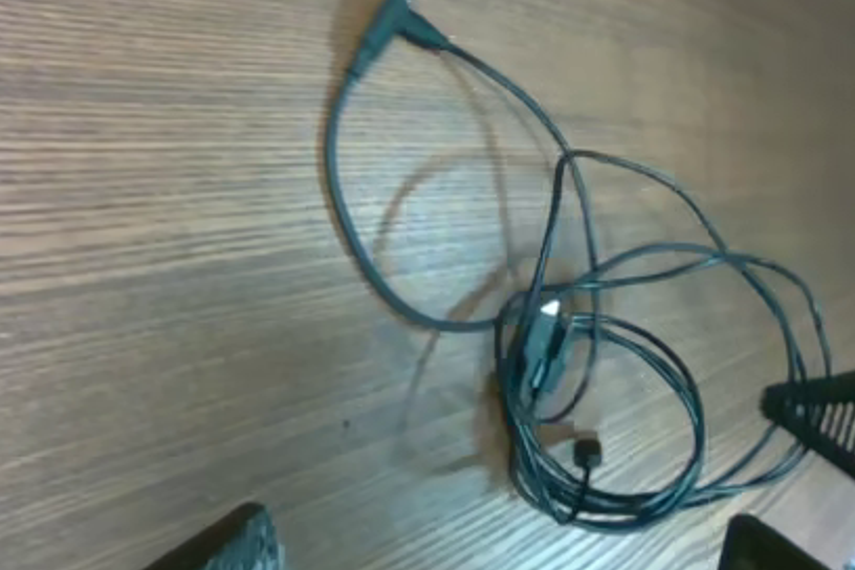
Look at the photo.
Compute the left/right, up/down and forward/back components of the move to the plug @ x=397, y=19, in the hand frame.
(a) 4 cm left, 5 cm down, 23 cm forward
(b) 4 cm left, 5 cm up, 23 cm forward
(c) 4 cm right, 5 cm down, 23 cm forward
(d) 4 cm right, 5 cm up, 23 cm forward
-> b
